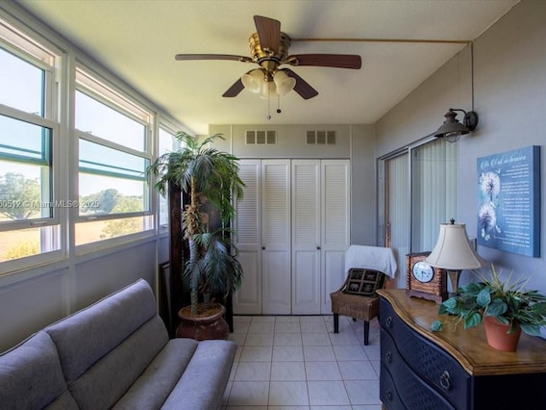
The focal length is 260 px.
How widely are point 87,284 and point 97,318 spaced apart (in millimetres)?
495

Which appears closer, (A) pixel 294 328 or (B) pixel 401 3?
(B) pixel 401 3

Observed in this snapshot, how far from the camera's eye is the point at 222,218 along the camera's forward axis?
281 cm

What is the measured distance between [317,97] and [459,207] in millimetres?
1629

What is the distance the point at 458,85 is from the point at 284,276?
2.82 meters

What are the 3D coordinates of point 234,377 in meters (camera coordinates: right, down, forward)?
(-0.33, 1.51, 2.30)

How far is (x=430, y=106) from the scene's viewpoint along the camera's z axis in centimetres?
215

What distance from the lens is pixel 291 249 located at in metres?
3.58

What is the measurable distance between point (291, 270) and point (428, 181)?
205 centimetres

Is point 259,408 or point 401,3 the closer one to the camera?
point 401,3

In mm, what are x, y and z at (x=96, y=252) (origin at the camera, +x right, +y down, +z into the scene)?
(-1313, 357, 2019)

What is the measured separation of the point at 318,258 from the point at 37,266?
2.85 metres

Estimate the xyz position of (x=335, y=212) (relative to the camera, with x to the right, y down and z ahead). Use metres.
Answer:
(0.87, 0.10, 3.57)

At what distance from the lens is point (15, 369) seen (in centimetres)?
110

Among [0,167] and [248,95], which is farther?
[248,95]

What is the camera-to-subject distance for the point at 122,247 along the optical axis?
2.32m

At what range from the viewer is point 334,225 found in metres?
3.57

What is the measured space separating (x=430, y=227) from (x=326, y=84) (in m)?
1.58

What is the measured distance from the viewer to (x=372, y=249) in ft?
10.4

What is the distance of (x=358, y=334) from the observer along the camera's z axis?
2.99m

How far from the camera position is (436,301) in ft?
5.22

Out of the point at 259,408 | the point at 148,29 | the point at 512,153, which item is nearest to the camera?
the point at 512,153

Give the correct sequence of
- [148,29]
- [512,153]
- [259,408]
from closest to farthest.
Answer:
[512,153], [148,29], [259,408]
